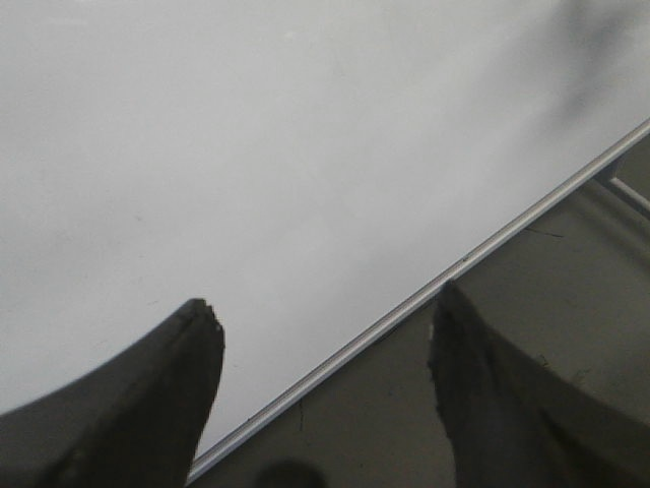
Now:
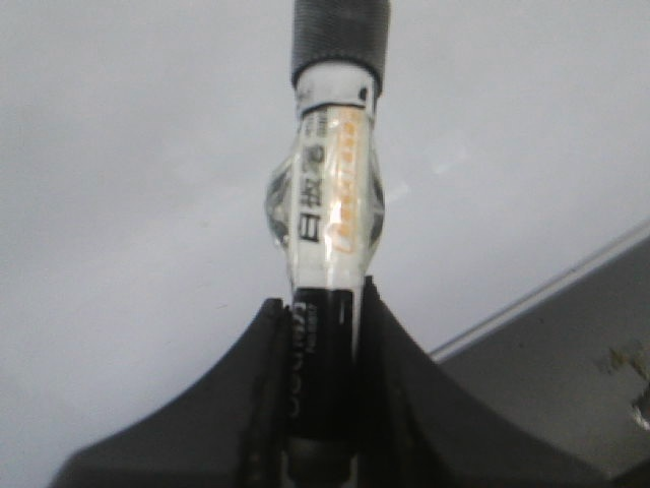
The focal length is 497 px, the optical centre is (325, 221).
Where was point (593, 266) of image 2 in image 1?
[481, 256]
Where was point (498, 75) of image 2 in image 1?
[382, 88]
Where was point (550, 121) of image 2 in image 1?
[428, 127]
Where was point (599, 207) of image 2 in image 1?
[478, 203]
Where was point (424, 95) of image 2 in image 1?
[324, 102]
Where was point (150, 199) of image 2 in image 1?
[86, 192]
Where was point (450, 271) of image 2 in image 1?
[362, 263]
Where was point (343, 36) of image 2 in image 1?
out of view
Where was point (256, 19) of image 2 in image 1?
[181, 34]
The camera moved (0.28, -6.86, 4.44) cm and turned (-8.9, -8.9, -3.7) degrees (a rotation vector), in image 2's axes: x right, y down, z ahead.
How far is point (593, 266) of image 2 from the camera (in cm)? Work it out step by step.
Match in image 1: (481, 256)
Lens distortion: small
With the camera's turn undone = (481, 256) rotated by (8.9, 8.9, 3.7) degrees = (571, 192)
Shift in y = 192 - 266 = -74 px
Pixels from centre = 192 - 221 = -29 px
Depth = (focal length × move down - pixels from centre × move ahead) / shift = (497 × (-6.86) - (-29) × 4.44) / (-74) = (-3409.42 - (-128.76)) / (-74) = -3280.66 / (-74) = 44.3 cm
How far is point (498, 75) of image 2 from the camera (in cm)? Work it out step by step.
Match in image 1: (382, 88)
Lens distortion: small
With the camera's turn undone = (382, 88) rotated by (8.9, 8.9, 3.7) degrees = (480, 2)
Shift in y = 2 - 75 = -73 px
Pixels from centre = 2 - 221 = -219 px
Depth = (focal length × move down - pixels from centre × move ahead) / shift = (497 × (-6.86) - (-219) × 4.44) / (-73) = (-3409.42 - (-972.36)) / (-73) = -2437.06 / (-73) = 33.4 cm
